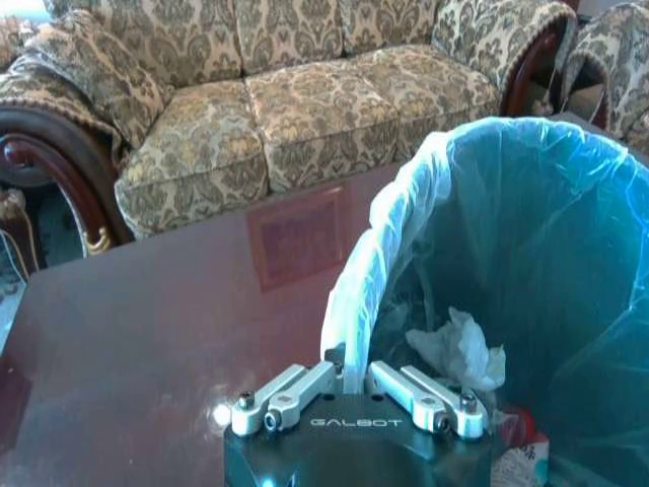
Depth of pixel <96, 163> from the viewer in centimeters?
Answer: 110.2 centimeters
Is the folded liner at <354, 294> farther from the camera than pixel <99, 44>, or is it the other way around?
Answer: Pixel <99, 44>
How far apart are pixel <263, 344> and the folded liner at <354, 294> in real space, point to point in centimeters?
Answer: 45.3 centimeters
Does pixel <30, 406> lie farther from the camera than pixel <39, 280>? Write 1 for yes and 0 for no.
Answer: 0
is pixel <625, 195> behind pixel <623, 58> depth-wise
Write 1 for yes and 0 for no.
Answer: 0
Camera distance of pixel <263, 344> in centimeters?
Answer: 62.0 centimeters
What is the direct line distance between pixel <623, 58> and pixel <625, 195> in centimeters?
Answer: 150.9 centimeters
